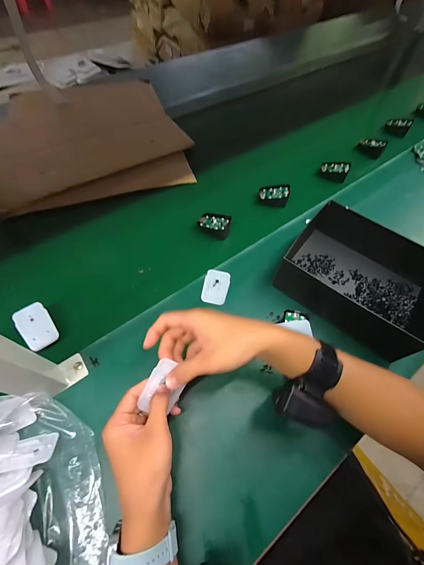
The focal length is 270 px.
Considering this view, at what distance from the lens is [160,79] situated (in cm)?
98.5

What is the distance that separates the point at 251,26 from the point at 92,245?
75.94 inches

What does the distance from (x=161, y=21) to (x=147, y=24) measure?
0.711 ft

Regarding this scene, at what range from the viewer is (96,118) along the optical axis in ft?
2.48

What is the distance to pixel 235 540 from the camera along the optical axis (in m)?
0.32

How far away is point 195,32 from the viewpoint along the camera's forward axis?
1.64m

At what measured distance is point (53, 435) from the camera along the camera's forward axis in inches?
14.20

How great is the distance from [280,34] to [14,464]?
6.600ft

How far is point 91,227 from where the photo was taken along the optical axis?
2.193 ft

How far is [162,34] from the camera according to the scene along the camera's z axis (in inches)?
73.44

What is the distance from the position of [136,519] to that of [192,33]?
2.29m

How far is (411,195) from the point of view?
0.65 meters

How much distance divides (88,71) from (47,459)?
2.08m

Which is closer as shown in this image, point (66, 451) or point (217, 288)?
point (66, 451)

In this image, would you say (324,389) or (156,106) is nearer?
(324,389)

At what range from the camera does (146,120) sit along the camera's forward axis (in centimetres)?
75.8

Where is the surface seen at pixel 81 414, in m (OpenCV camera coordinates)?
(-0.180, 0.183, 0.376)

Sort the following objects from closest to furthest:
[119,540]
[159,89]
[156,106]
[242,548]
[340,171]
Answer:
[119,540] < [242,548] < [340,171] < [156,106] < [159,89]

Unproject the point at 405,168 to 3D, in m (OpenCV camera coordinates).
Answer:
(0.513, -0.304, 0.689)

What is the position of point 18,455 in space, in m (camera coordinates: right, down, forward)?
(-0.238, 0.213, 0.337)

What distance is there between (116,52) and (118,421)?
8.365 feet

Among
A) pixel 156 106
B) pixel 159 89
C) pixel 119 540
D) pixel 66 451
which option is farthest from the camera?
pixel 159 89

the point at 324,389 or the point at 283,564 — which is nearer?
the point at 324,389
